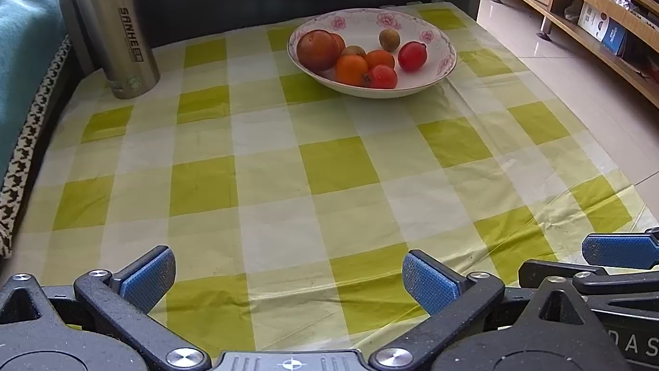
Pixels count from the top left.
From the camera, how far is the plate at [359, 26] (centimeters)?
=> I'd estimate 40.7 centimeters.
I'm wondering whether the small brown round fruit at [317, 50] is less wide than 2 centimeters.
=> nope
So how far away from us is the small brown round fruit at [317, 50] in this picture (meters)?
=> It's roughly 0.324 meters from the lens.
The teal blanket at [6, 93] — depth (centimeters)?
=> Looks like 25.8 centimeters.
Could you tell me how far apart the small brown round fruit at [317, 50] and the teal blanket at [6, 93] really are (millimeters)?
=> Straight line: 313 millimeters.
